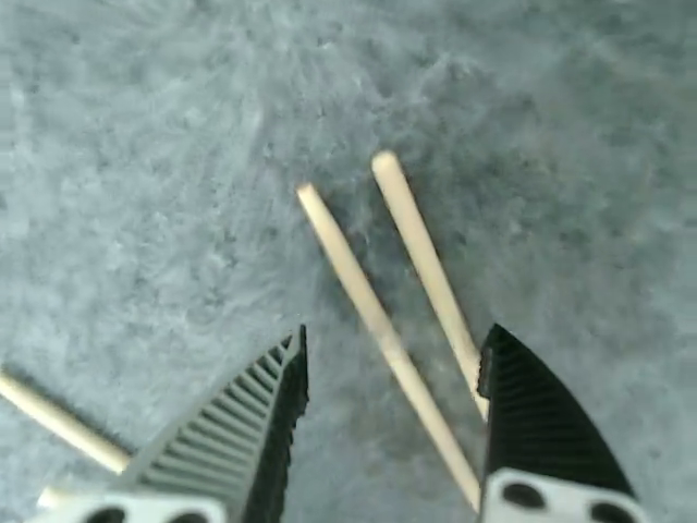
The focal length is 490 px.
[request] what is distance of point <473, 325> to the camera
Measure in centimeters. Round it. Tell me briefly.
[reply] 13cm.
[request] Do you think point <49, 338> or point <319, 131> is closer to the camera? Tell me briefly.
[reply] point <319, 131>
[request] What's the depth of point <541, 142> in this frame in centimeters? Round it. Tell me briefly.
[reply] 11cm.
[request] Which of point <158, 19> and point <252, 235> is at the front, depth-wise? Answer in a sentence.
[reply] That would be point <158, 19>.
